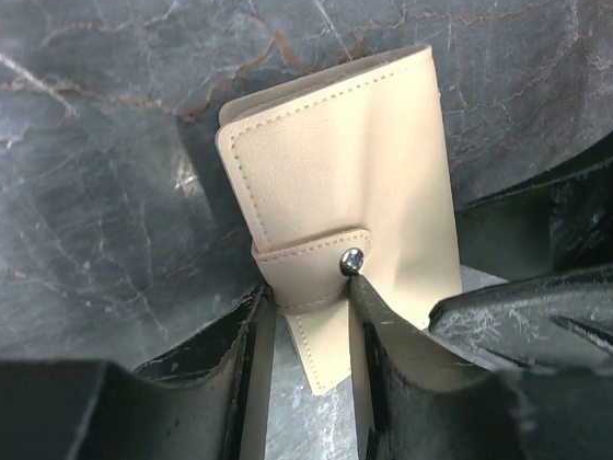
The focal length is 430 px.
I need the actual distance from pixel column 519, row 148 to pixel column 485, row 139, not the on-screen one. I need it in cm. Return JSON.
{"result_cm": 2.9}

How far back from the lens is pixel column 485, row 139 in cm? Return JSON.
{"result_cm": 19.6}

Tell me the distance between pixel column 418, row 240 and pixel column 289, row 245. I need it in cm. Return JSON.
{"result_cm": 5.3}

Does the camera see pixel column 267, row 363 at a greater distance than pixel column 289, row 245? Return JSON.
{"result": false}

distance from pixel column 545, row 323 to pixel column 267, row 363 in cm? Return JSON.
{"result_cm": 8.4}

How much deeper does pixel column 418, row 240 sit in the image than pixel column 545, row 323 in cm? Return JSON.
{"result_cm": 2.9}

Pixel column 570, row 196 nearer to the lens than pixel column 519, row 148? Return JSON.
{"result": true}

